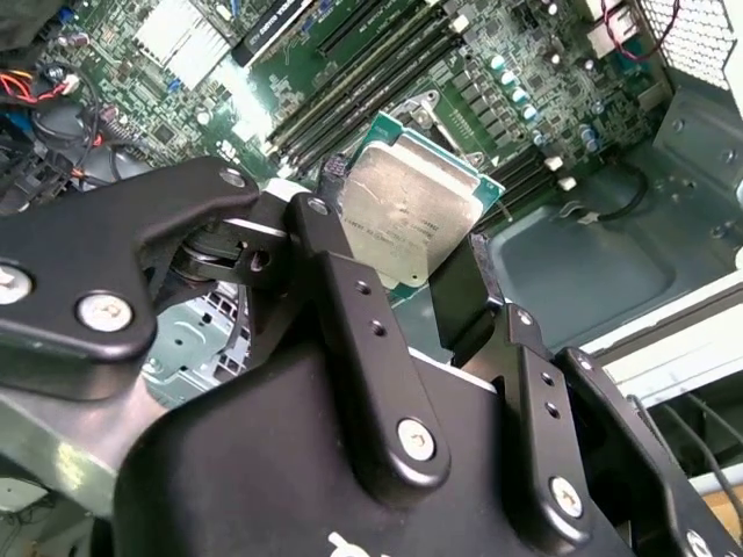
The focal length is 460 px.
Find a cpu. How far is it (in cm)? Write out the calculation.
Location: (406, 209)
Edges: (348, 171), (457, 245)
Size in the image = sqrt((457 - 348)^2 + (245 - 171)^2) = 132 px
Physical size ≈ 4.3 cm
Depth = focal length * physical size / size in the image = 460 * 4.3 / 132 = 15.0 cm
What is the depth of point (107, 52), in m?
0.297
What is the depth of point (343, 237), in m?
0.106
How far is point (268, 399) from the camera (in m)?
0.066
